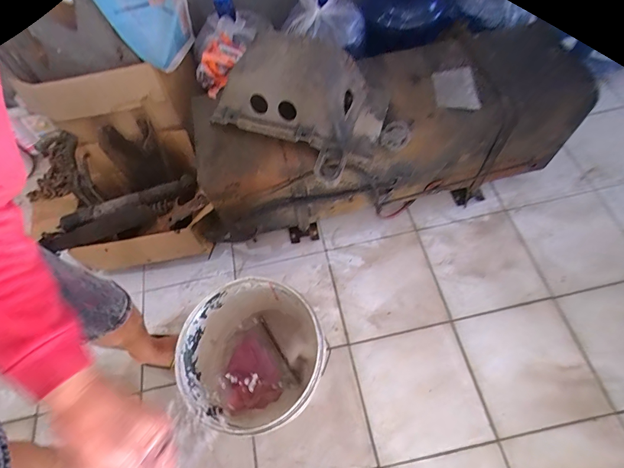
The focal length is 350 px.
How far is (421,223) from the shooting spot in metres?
1.150

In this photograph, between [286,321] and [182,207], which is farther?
[182,207]

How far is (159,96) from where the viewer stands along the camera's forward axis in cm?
100.5

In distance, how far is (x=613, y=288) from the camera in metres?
1.029

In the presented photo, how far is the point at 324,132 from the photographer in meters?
0.789

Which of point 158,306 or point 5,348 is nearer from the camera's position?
point 5,348

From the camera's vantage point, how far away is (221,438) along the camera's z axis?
892 mm

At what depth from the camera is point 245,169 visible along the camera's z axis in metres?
0.833

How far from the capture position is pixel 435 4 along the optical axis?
37.12 inches

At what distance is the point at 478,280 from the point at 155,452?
37.52 inches

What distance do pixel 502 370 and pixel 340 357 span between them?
424 millimetres

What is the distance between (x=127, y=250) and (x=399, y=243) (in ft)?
2.771

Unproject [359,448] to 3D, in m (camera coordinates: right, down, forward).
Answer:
(0.118, 0.531, 0.873)

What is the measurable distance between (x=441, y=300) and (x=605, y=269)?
19.96 inches

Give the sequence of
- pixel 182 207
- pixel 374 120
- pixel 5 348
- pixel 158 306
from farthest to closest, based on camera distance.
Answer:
pixel 158 306 > pixel 182 207 > pixel 374 120 > pixel 5 348

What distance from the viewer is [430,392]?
91.3 centimetres

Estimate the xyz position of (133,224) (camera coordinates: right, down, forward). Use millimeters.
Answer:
(-527, -29, 1041)

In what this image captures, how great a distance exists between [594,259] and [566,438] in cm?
52.6

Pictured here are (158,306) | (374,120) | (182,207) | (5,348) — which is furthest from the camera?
(158,306)

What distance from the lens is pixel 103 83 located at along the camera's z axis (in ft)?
3.227

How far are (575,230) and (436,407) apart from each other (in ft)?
2.329

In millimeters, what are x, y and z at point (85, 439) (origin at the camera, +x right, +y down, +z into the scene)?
(-196, 178, 305)

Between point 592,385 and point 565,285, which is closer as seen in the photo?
point 592,385
